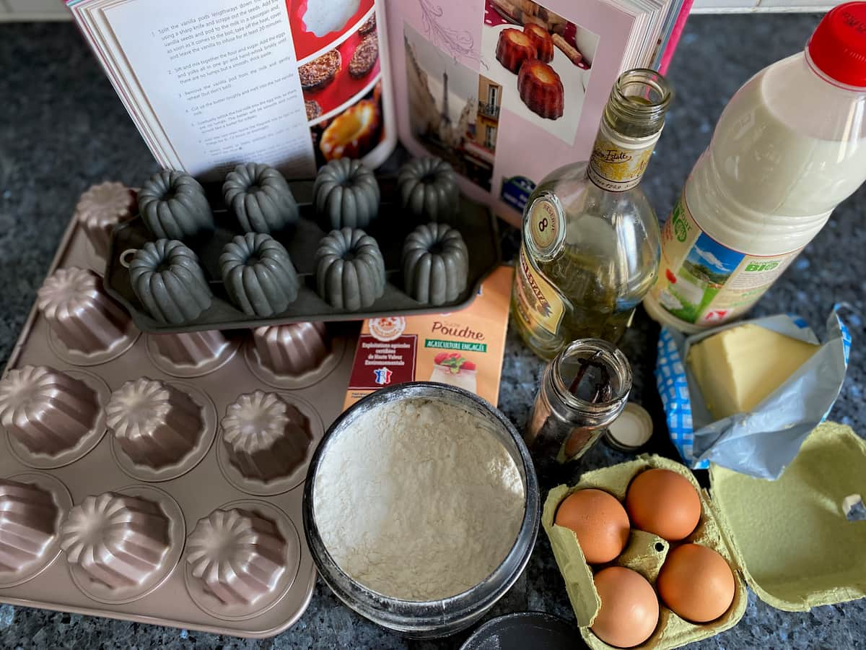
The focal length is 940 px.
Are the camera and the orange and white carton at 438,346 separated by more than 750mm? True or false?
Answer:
false
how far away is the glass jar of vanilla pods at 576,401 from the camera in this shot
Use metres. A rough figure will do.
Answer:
0.52m
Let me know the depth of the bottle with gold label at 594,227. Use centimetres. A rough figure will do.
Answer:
55cm
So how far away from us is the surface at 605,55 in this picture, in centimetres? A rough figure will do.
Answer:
53cm
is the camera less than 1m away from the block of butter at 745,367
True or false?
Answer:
true
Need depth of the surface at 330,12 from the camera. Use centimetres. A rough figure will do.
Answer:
57cm
